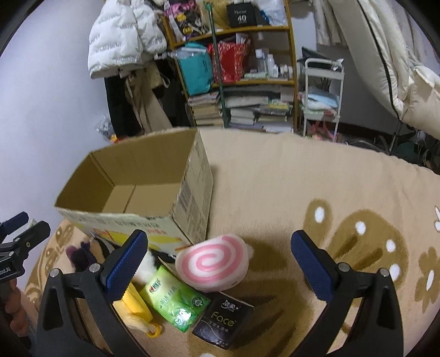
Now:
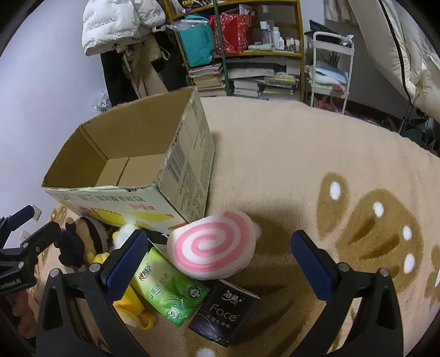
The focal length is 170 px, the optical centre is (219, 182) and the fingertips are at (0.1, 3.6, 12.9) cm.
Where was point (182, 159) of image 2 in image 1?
[189, 193]
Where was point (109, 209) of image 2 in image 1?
[123, 232]
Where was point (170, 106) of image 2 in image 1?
[176, 147]
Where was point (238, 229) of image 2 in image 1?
[234, 249]
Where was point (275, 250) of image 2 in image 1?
[266, 267]
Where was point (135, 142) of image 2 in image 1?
[142, 172]
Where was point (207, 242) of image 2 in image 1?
[209, 260]
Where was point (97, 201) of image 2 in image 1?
[114, 225]
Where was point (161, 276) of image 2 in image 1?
[169, 289]
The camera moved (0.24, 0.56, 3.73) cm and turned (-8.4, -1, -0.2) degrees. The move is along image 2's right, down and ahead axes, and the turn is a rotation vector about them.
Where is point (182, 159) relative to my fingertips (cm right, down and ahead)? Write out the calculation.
Match in image 1: (189, 193)
Lens distortion: small
With the camera's turn undone = (189, 193) rotated by (8.4, 1, 0.2) degrees = (192, 168)
Parallax in x = 192 - 182 = 10 px
Pixels from centre = 192 - 219 = -27 px
Depth = (focal length * move right - pixels from centre * move ahead) / parallax = (170 * 0.24 - (-27) * 3.73) / 10 = (40.8 - (-100.71)) / 10 = 141.51 / 10 = 14.2 cm
Right of the camera = (x - centre x) * depth / focal length = (182 - 219) * 14.2 / 170 = -3.1 cm
Down from the camera = (y - centre y) * depth / focal length = (159 - 182) * 14.2 / 170 = -1.9 cm
Offset = (right, down, depth) - fingertips = (-3.1, -1.9, 14.2) - (0.1, 3.6, 12.9) = (-3.2, -5.5, 1.3) cm
Is that point where the fingertips would close? no
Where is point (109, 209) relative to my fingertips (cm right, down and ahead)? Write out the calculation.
Match in image 1: (123, 232)
Lens distortion: too large to triangulate
Depth ≈ 15.2 cm
Right of the camera ≈ -11.7 cm
Down from the camera ≈ 2.9 cm
Offset = (right, down, depth) - fingertips = (-11.7, 2.9, 15.2) - (0.1, 3.6, 12.9) = (-11.8, -0.7, 2.3) cm
Is that point where the fingertips would close? no
